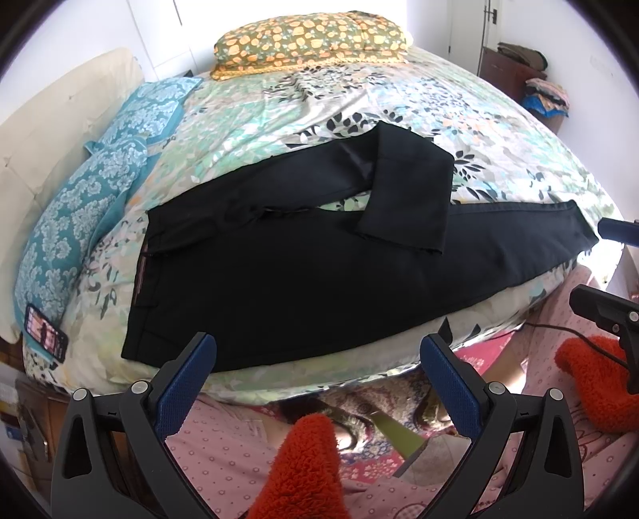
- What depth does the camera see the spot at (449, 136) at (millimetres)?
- approximately 483 mm
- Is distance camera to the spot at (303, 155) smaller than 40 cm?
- no
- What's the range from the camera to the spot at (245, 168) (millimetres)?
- approximately 493 mm
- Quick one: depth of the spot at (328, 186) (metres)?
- approximately 0.420 m
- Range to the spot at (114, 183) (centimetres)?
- approximately 51.7 cm
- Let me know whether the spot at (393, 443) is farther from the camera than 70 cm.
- no
